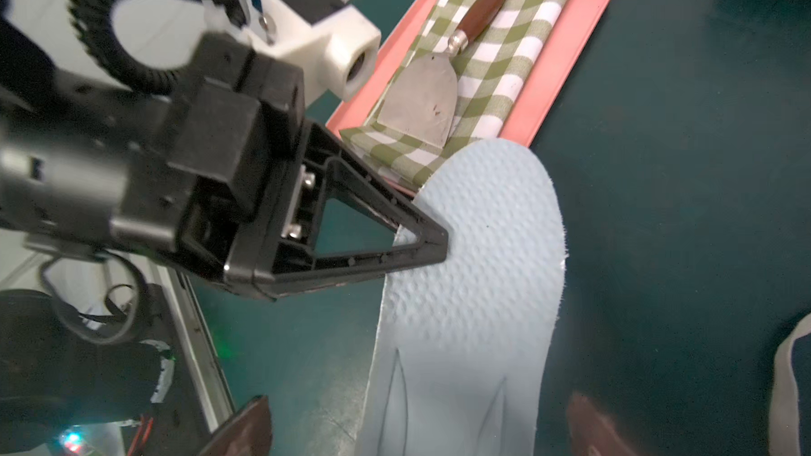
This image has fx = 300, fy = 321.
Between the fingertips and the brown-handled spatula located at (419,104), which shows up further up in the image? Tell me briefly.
The brown-handled spatula located at (419,104) is further up in the image.

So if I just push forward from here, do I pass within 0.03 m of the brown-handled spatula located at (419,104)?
No

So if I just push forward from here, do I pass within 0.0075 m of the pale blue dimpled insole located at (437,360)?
No

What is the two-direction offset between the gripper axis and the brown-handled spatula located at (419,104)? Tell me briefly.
You'd move 0.7 cm to the right and 6.7 cm up.

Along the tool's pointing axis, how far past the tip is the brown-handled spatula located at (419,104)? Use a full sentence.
The fingertips would draw even with the brown-handled spatula located at (419,104) after a forward move of 28.1 cm.

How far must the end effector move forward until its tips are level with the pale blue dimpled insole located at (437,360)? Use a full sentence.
Along the gripper's pointing direction, the pale blue dimpled insole located at (437,360) lies ahead of the fingertips by 3.5 cm.

